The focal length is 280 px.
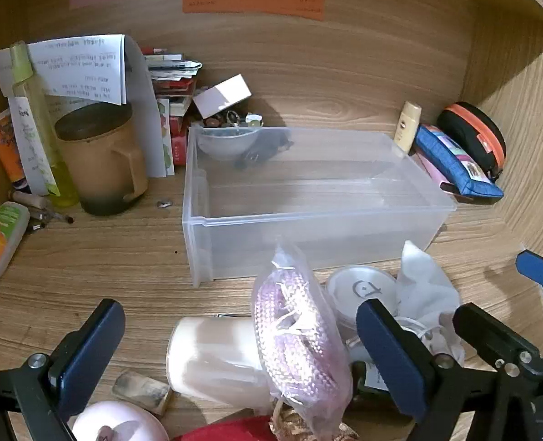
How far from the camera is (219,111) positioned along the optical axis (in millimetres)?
343

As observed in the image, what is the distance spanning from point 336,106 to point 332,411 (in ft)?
1.476

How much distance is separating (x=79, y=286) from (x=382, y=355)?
25.1 cm

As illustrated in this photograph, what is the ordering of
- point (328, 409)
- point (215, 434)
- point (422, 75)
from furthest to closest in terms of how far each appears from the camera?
point (422, 75)
point (215, 434)
point (328, 409)

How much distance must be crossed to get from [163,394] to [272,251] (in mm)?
137

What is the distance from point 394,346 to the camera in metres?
0.079

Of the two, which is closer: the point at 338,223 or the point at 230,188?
the point at 338,223

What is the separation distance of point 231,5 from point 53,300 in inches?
16.75

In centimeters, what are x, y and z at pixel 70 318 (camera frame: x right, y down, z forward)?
(-17.1, 8.5, 18.4)

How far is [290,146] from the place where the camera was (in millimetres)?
334

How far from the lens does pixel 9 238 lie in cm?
20.8

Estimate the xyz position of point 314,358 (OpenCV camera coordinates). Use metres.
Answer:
(0.018, 0.053, 0.098)

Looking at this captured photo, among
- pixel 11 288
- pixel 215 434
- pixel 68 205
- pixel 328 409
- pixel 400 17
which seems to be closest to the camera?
pixel 328 409

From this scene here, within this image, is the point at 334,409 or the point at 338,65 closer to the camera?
the point at 334,409

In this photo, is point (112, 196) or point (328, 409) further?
point (112, 196)

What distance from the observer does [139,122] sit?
29.3 cm

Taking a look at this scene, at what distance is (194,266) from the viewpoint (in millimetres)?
211

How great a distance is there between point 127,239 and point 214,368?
0.616 ft

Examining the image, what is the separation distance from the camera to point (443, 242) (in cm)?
30.9

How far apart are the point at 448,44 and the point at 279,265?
54.1cm

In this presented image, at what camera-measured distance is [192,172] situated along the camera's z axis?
0.227 metres

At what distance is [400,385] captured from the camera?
2.75 inches

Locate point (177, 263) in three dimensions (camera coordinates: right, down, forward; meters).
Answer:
(-0.087, 0.040, 0.249)
